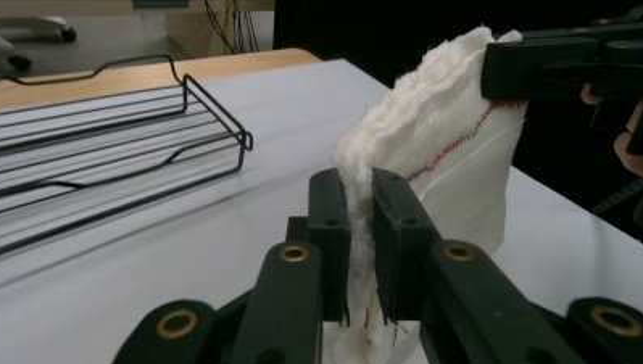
**i need the depth for the white cloth at pixel (450, 147)
(Unit: mm) No need to be exact. Tell me briefly.**
The camera is 133mm from the white cloth at pixel (450, 147).

**What distance separates the point at (100, 168) from the camera, in mm? No need to be exact. Tell me briefly.**
Around 278mm.

**Between the point at (158, 147) and the white cloth at pixel (450, 147), what's the distance, in mm? No need to be exact. Tell me briefly.**
268mm or so.

**Is the point at (226, 239) more in the foreground than the point at (158, 147)? True or false?**
True

**Checking: how far is the point at (331, 52) from my camera right now, in mm? No need to be exact. Tell me briefly.**
It's about 1340mm away.

**Range to the point at (395, 57), in mm? No need to be exact. Tell me briefly.**
Estimated at 1165mm.

**The point at (182, 219) is how far from the camera, in mm? No need to be exact. Tell me briefly.**
Somewhere near 258mm.

**Depth reading at the point at (224, 87), in mm? No need to be exact. Tell me briefly.**
That's 422mm.

